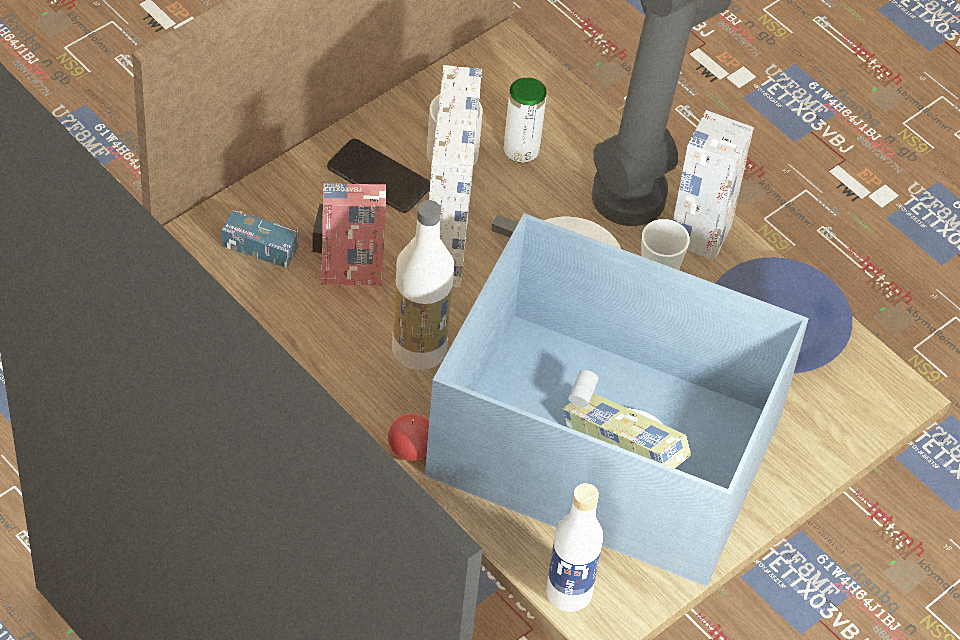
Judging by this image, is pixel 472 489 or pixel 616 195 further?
pixel 616 195

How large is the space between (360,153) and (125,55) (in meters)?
1.194

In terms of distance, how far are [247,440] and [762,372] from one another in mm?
788

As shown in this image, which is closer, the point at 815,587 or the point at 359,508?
the point at 359,508

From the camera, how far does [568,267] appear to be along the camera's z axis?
11.116 ft

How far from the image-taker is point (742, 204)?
4.607 m

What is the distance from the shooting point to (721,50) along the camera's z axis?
15.860 ft

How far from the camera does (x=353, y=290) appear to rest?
3.532 m

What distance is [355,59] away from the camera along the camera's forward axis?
3652 mm

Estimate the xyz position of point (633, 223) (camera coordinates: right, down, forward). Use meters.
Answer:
(0.220, -0.138, 3.623)

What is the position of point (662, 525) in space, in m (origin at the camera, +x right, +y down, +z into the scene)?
(0.232, 0.261, 3.214)

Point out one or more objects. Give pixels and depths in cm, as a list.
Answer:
- cup [665,242]: 354.5 cm
- box [628,430]: 329.8 cm

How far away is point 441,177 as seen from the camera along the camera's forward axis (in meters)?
3.359

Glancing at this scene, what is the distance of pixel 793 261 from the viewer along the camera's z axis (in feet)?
11.755

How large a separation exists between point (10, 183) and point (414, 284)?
541mm

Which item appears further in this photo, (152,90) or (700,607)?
(700,607)

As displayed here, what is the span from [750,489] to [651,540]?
0.196 metres

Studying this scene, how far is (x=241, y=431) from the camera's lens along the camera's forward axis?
116.02 inches
